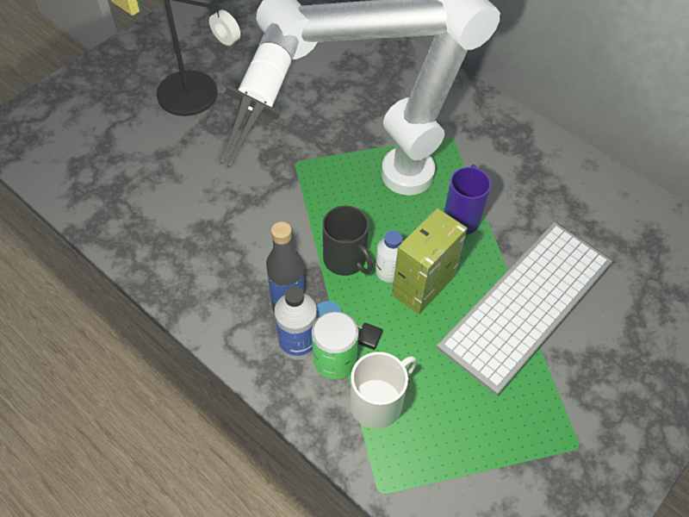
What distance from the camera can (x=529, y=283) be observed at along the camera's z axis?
1.35 meters

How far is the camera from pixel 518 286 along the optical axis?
1.34 metres

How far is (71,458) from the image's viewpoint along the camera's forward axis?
2.07 metres

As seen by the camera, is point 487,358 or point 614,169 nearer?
point 487,358

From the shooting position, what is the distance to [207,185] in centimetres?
147.6

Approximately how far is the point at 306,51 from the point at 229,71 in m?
0.40

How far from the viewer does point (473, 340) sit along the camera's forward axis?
4.195ft

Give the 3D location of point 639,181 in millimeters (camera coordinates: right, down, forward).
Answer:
(593, -155, 1498)

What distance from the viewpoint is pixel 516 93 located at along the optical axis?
1.60 meters

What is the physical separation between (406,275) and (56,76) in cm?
93.3

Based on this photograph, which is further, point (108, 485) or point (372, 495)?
point (108, 485)

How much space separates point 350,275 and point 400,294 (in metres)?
0.10

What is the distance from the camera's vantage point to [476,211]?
1.36 metres

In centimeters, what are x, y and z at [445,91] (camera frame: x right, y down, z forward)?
(17.6, -28.9, 129.3)

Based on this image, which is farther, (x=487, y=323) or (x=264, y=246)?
(x=264, y=246)

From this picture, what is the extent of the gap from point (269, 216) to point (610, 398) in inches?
27.34

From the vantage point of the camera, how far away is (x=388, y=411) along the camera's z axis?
1152 millimetres
